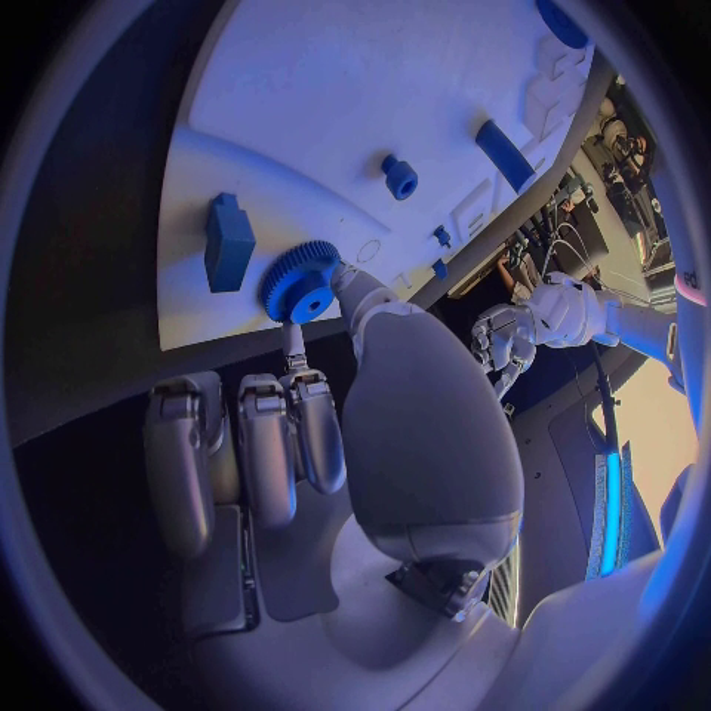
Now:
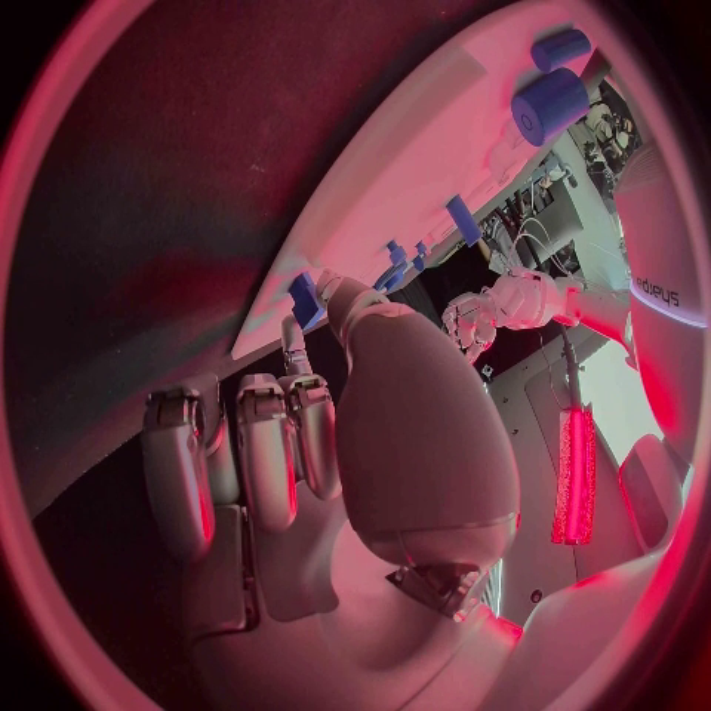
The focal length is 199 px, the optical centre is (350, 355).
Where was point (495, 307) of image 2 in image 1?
[534, 320]
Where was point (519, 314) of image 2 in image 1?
[563, 327]
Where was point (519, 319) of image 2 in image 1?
[562, 333]
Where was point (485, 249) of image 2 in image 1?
[507, 279]
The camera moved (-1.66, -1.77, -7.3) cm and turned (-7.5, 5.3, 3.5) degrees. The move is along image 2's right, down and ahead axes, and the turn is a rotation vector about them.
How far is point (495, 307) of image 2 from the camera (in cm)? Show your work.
Same point in image 1: (534, 320)
Lens distortion: too large to triangulate
Depth by eye ≈ 32.7 cm
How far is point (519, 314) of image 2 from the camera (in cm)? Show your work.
Same point in image 1: (563, 327)
Lens distortion: too large to triangulate
Depth by eye ≈ 29.8 cm
